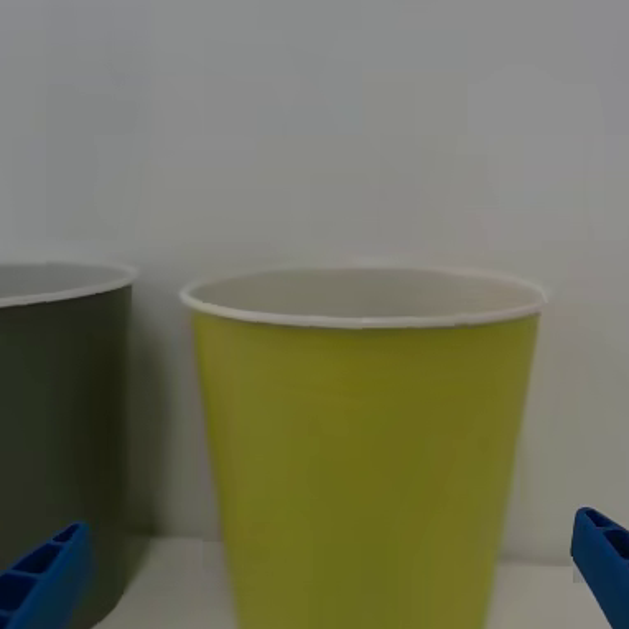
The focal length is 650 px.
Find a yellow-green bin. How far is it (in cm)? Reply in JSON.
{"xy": [368, 496], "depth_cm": 30.7}
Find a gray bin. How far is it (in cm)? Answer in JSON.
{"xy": [32, 428], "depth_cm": 35.7}
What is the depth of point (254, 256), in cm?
46.6
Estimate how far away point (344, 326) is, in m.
0.273
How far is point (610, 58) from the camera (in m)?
0.404
